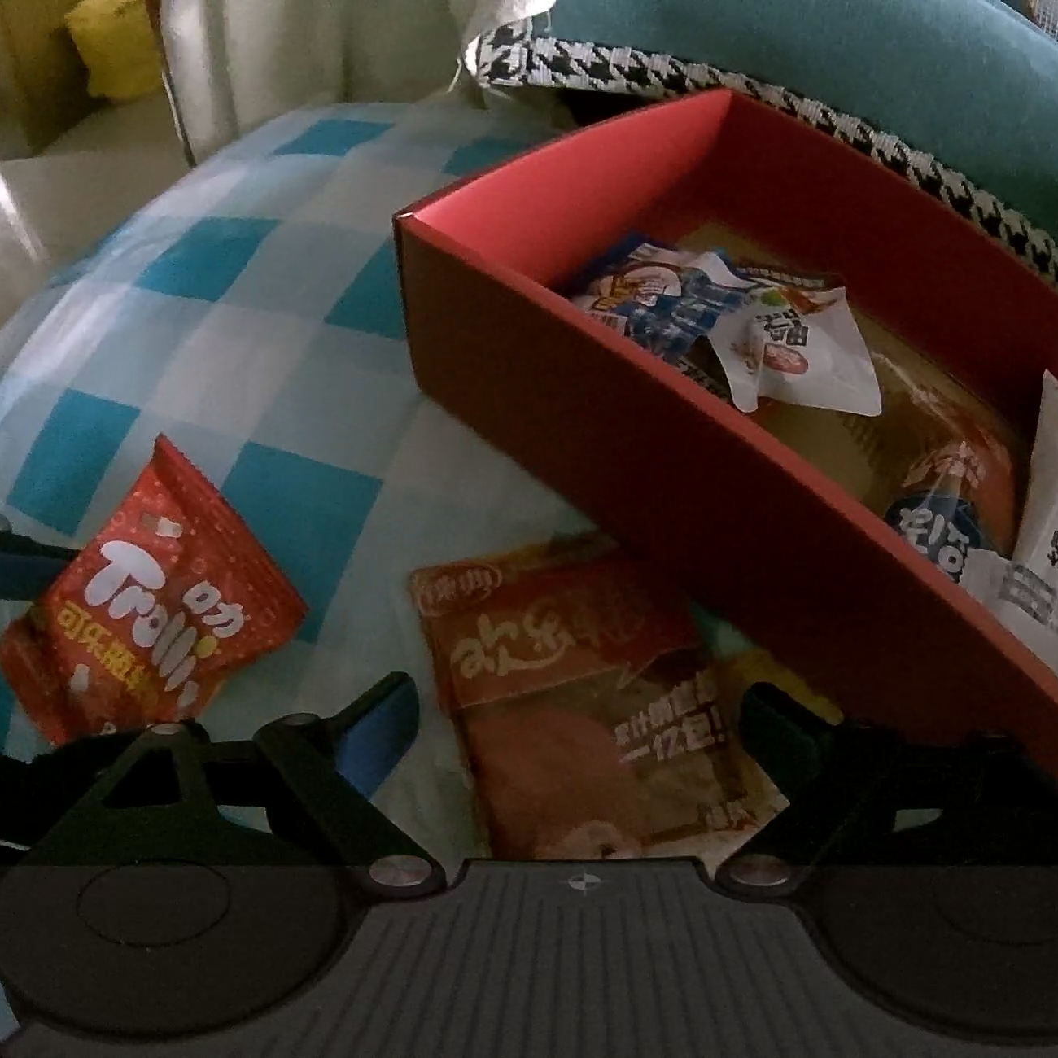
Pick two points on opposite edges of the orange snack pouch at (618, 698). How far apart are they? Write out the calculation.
True size ≈ 6.8 cm
Edges: (460, 746), (715, 669)
Size in pixels = √((715 - 460)² + (746 - 669)²) = 266 px
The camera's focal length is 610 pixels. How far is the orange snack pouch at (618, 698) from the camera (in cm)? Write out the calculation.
Depth = focal length × true size / size in pixels = 610 × 6.8 / 266 = 15.6 cm
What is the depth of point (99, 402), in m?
0.18
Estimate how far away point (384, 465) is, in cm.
18.3
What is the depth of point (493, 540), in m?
0.18
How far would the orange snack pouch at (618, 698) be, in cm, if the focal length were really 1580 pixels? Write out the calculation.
Depth = focal length × true size / size in pixels = 1580 × 6.8 / 266 = 40.4 cm
